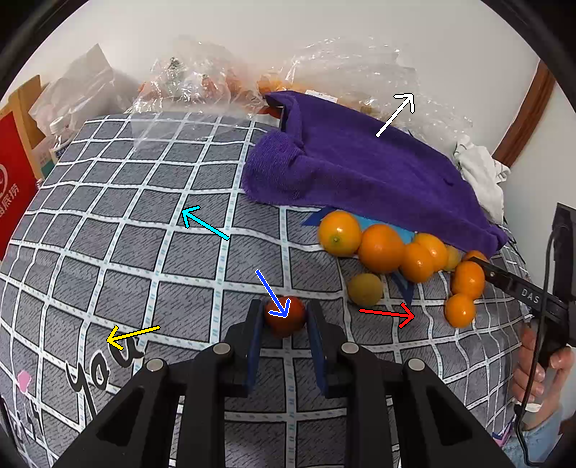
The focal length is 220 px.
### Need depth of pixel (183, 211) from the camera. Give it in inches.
6.1 inches.

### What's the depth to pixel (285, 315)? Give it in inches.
4.3 inches.

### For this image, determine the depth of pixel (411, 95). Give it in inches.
12.8 inches.

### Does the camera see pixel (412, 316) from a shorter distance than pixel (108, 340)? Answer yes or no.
No.

